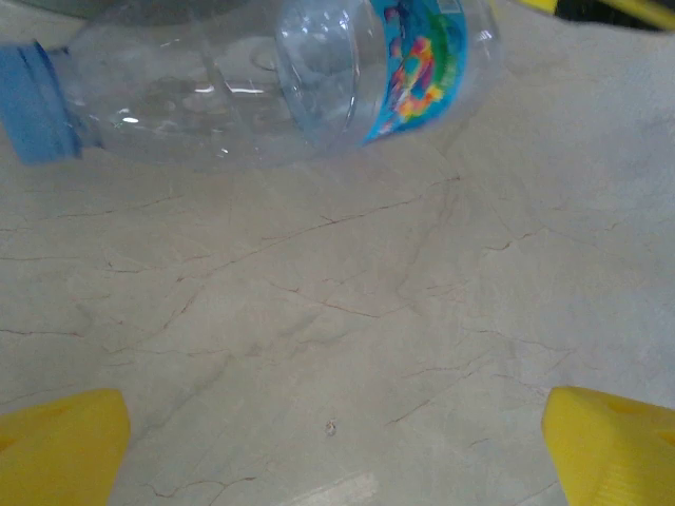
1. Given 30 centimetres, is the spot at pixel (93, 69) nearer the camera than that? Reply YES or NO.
YES
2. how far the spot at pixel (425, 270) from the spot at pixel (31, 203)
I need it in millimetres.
About 176 millimetres.
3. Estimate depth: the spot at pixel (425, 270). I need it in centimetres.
Roughly 22.2 centimetres from the viewpoint.
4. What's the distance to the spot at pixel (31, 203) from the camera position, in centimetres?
The camera is 14.0 centimetres from the spot at pixel (31, 203).
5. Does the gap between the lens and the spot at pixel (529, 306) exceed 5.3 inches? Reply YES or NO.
YES
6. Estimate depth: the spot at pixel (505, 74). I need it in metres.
Close to 0.297 metres.
